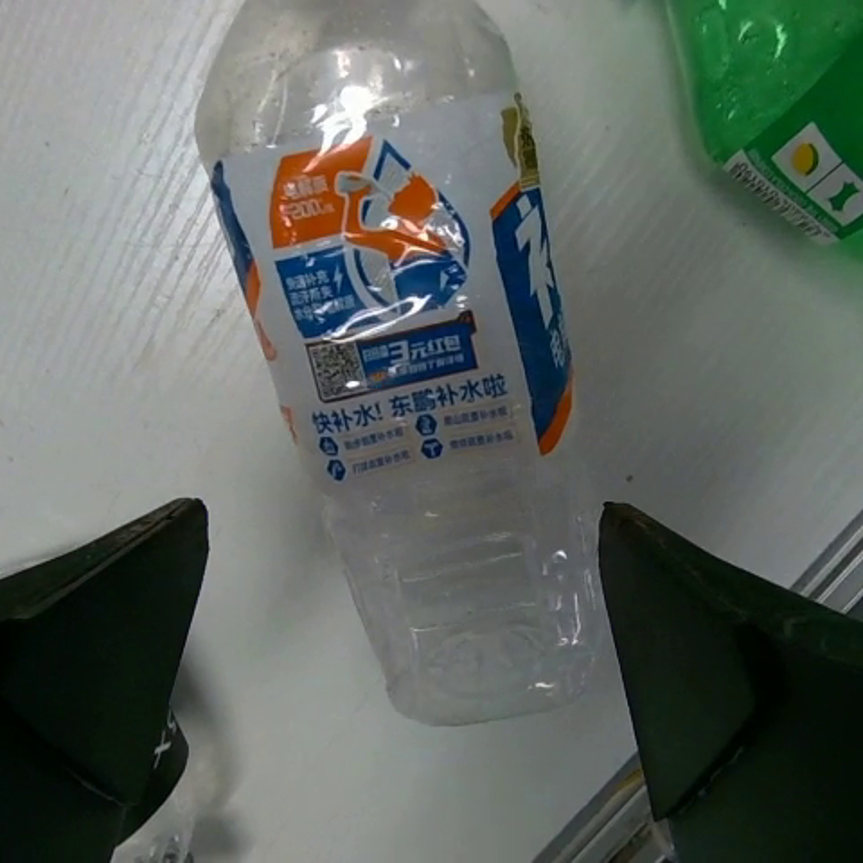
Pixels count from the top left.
**If the green bottle at x=860, y=115 is to end up where the labelled bottle at x=364, y=135 is now, must it go right or left in the camera view? Answer in JSON.**
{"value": "left"}

**To close the horizontal gap between the green bottle at x=860, y=115 and the gripper by moving only the gripper, should it be shifted left or right? Answer in JSON.**
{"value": "right"}

